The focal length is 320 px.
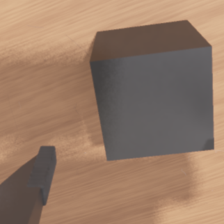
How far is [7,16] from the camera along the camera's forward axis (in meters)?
0.155

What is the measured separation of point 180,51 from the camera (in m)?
0.116

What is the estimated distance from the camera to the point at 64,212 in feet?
0.705

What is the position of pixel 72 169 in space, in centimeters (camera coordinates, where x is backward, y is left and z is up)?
(-19.9, 2.4, -3.4)

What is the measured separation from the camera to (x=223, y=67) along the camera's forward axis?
0.543 feet

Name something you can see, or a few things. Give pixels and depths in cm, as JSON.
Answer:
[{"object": "cube", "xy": [154, 89], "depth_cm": 12.3}]

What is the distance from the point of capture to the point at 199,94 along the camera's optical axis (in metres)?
0.124

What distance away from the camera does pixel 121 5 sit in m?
0.151

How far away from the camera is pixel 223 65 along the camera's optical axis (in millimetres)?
165

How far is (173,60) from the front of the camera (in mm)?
117

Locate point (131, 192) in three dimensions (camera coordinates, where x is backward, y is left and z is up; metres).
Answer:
(-0.206, -0.012, -0.050)
